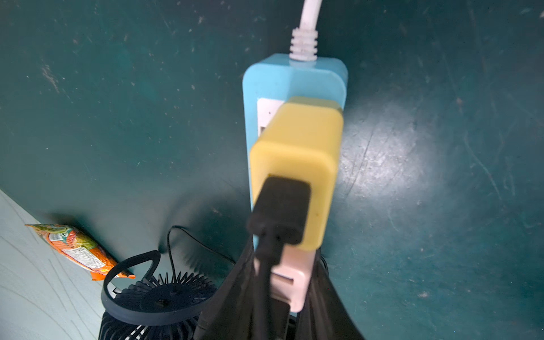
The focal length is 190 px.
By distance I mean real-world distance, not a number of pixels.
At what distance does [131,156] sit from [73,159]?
10.7cm

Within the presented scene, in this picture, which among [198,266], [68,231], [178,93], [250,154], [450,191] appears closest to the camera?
[250,154]

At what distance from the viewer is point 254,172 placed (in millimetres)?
66

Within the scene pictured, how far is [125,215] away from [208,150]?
0.677 ft

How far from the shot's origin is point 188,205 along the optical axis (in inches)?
8.47

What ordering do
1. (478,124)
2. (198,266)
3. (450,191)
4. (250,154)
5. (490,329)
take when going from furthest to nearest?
(198,266)
(490,329)
(450,191)
(478,124)
(250,154)

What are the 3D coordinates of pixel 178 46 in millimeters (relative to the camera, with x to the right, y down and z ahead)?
(-65, -75, 127)

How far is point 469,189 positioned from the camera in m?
0.119

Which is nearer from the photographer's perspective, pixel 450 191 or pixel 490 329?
pixel 450 191

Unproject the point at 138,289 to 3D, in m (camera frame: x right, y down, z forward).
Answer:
(-0.184, 0.154, 0.254)

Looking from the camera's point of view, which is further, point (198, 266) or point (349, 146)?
point (198, 266)

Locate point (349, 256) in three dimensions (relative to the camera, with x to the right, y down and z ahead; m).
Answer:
(0.069, 0.080, 0.182)

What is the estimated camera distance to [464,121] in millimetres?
102

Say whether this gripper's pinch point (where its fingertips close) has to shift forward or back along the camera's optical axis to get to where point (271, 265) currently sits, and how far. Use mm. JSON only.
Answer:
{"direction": "back", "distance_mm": 41}

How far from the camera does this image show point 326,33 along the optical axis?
0.100 m

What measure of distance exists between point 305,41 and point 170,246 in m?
0.304

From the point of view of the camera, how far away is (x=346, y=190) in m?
0.145

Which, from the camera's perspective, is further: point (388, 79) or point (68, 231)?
point (68, 231)

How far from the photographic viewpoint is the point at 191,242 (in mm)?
256

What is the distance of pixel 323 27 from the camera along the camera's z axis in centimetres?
9.9

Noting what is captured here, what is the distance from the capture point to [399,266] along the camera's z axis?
169 millimetres

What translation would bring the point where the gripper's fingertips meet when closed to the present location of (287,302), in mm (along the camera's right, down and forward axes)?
(4, 6, -11)

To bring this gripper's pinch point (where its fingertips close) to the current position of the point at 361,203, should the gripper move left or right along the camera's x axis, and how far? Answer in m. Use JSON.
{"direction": "right", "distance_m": 0.065}

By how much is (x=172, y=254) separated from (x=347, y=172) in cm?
28.9

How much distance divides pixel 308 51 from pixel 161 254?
1.135 ft

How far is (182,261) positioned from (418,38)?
0.352 metres

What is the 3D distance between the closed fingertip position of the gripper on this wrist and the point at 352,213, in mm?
87
